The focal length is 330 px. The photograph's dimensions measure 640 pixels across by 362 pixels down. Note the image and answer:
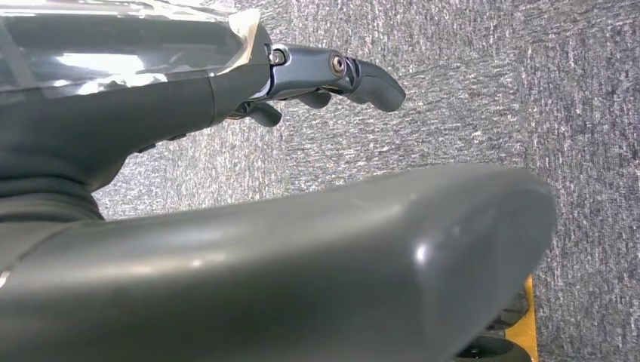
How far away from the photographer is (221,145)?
0.745m

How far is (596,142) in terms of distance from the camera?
41.6cm

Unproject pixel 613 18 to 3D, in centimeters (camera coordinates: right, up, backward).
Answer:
(38.1, 21.6, -42.1)

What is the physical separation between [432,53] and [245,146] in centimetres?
41.2

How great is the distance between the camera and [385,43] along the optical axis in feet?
1.881

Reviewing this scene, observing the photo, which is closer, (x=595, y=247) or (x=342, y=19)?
(x=595, y=247)

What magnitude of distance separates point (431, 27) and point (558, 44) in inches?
7.26

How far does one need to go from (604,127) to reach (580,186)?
8.1 centimetres

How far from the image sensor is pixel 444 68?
1.702 ft

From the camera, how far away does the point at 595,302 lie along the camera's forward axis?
40.1 cm

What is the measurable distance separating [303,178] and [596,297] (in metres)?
0.467

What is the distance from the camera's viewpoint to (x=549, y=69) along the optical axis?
17.68 inches

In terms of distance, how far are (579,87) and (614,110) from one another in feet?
0.165

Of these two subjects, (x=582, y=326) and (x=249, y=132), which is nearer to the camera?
(x=582, y=326)

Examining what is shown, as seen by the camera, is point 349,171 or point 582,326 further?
point 349,171

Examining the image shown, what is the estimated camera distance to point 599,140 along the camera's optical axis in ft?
1.360

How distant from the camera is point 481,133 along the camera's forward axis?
1.585 feet

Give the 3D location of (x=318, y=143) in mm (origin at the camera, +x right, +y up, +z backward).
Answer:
(-7, 77, -619)

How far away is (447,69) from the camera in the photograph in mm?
516

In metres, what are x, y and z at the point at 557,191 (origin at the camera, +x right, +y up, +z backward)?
(0.315, -0.010, -0.431)

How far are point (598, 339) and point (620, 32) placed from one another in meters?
0.391
